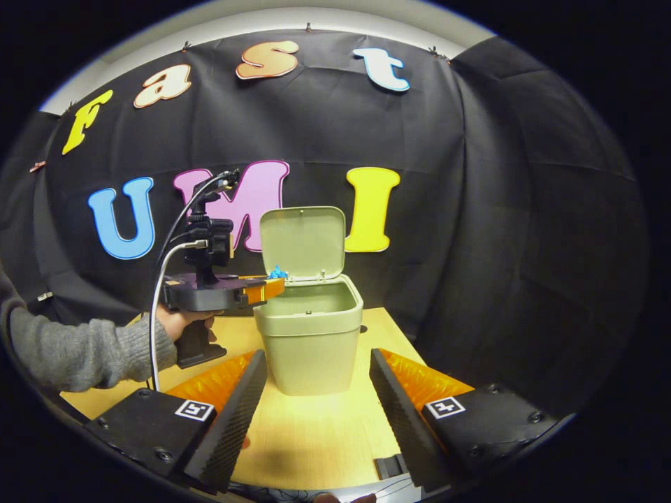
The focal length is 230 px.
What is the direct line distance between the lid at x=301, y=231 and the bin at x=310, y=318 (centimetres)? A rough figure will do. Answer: 23 cm.
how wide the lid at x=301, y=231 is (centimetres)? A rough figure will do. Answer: 19 cm.
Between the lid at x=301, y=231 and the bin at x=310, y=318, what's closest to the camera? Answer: The bin.
